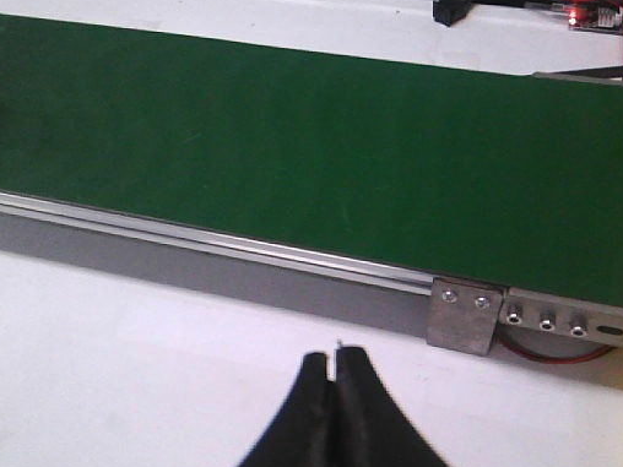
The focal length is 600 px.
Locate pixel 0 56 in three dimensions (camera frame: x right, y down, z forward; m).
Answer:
(-0.209, -0.119, 0.416)

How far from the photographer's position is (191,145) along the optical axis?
35.1 centimetres

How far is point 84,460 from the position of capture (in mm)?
323

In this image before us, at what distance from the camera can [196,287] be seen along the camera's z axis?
1.241 feet

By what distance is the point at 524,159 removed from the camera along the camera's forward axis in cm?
32.3

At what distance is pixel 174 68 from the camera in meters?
0.39

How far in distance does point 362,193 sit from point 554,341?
0.14 metres

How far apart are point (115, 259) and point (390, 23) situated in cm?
29.9

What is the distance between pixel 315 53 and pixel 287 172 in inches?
3.96

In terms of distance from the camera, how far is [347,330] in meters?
0.35

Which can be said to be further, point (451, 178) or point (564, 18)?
point (564, 18)

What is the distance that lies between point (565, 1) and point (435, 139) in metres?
0.25

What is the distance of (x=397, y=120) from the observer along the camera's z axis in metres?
0.35

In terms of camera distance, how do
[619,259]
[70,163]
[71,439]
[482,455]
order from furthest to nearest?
[70,163], [71,439], [482,455], [619,259]

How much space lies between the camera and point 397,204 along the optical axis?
313mm

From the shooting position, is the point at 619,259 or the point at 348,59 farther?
the point at 348,59

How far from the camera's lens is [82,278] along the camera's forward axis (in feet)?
1.28

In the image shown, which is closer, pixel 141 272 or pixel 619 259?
pixel 619 259

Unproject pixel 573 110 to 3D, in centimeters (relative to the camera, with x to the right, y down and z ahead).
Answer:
(14.8, -7.0, 34.0)

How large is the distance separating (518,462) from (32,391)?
10.45 inches

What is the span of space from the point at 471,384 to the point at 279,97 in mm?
201

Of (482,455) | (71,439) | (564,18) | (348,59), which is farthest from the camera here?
(564,18)

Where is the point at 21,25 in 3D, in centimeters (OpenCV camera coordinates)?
(-20.4, -14.7, 43.5)
